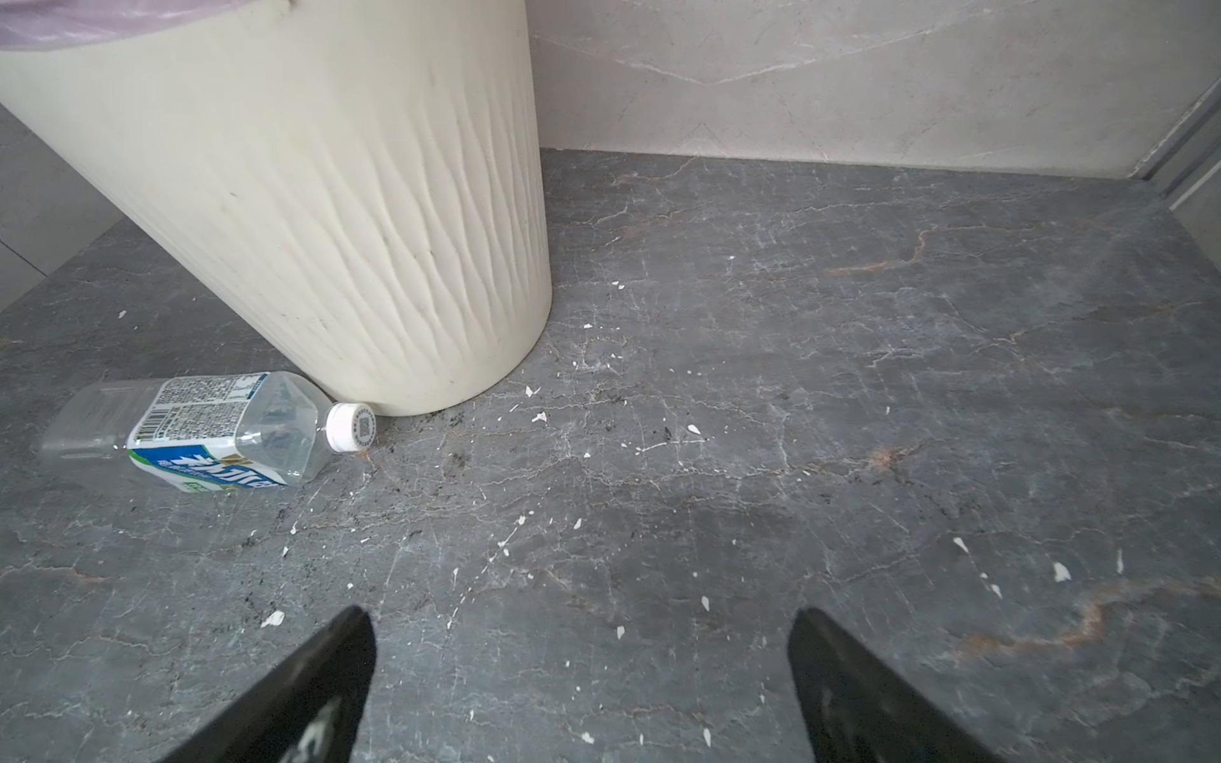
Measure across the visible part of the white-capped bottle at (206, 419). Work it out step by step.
Physical span ≈ 7.1 cm
Endpoints: (204, 376), (210, 491)
Span in pixels = √((210 - 204)² + (491 - 376)²) = 115 px
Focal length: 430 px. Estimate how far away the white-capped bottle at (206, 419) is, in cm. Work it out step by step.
Depth = focal length · physical span / span in pixels = 430 · 7.1 / 115 = 26.5 cm
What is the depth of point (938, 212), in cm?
40.4
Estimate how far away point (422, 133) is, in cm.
18.6
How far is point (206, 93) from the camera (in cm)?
14.4
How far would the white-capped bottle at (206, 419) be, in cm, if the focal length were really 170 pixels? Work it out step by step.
Depth = focal length · physical span / span in pixels = 170 · 7.1 / 115 = 10.5 cm
